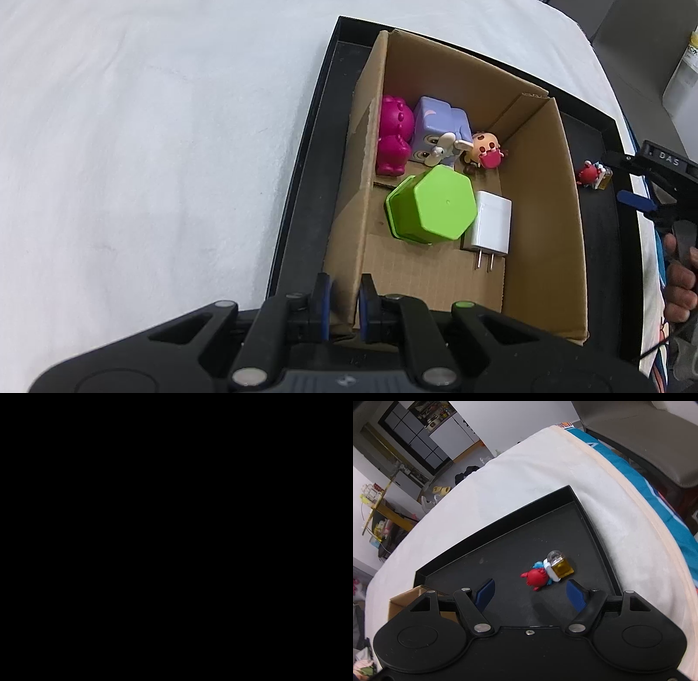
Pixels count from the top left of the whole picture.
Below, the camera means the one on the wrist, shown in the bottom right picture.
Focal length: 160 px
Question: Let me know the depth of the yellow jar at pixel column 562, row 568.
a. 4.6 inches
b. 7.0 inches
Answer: b

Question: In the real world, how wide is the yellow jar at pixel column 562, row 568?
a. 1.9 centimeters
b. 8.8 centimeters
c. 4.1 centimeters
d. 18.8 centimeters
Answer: a

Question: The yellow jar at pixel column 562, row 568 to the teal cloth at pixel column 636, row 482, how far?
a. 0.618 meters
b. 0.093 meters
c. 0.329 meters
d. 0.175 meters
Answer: d

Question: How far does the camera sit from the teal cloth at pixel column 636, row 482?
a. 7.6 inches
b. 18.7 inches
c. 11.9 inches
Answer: a

